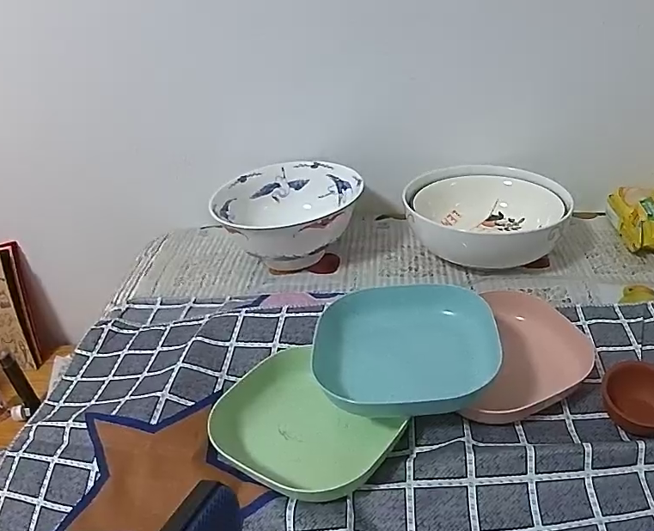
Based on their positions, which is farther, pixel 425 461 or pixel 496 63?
pixel 496 63

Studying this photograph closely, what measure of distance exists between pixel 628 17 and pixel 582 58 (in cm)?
8.9

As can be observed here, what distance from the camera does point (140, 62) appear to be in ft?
2.15

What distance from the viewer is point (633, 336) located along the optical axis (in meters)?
0.44

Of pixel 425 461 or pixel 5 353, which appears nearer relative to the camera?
pixel 425 461

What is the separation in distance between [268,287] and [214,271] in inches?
3.51

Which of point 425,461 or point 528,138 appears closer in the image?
point 425,461

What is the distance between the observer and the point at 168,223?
76.5 cm

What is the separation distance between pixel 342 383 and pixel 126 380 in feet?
0.72

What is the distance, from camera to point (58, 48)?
649 millimetres

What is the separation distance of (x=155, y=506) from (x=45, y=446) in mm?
131

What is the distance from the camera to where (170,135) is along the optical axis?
701mm

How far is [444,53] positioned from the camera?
616mm

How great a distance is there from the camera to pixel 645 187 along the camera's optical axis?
0.66 metres

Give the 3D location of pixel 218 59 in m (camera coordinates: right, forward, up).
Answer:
(-0.152, 0.649, 0.267)

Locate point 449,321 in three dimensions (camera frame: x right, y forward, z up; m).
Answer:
(0.103, 0.437, -0.047)

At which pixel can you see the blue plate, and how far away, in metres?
(407, 349), 0.428 metres

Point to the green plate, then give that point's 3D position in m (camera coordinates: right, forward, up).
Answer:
(300,435), at (-0.024, 0.400, -0.131)

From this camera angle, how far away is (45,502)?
352 mm
